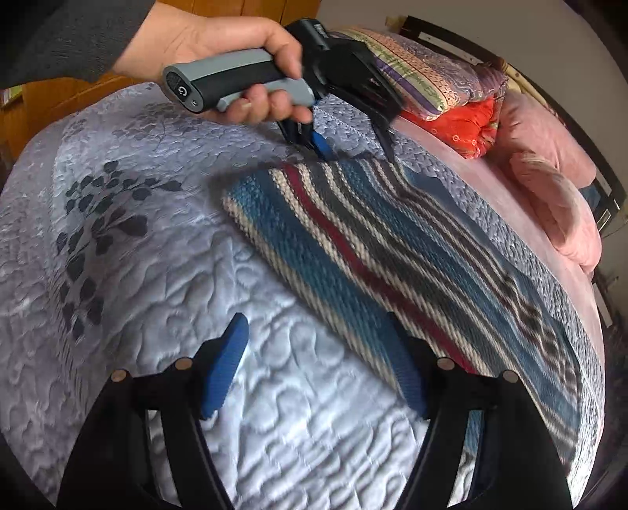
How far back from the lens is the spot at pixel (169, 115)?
11.0 inches
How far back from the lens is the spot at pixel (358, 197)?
8.6 inches
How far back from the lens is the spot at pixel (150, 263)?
5.8 inches
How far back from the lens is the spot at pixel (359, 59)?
5.8 inches
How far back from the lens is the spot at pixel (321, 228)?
7.5 inches
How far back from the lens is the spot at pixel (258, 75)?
5.2 inches
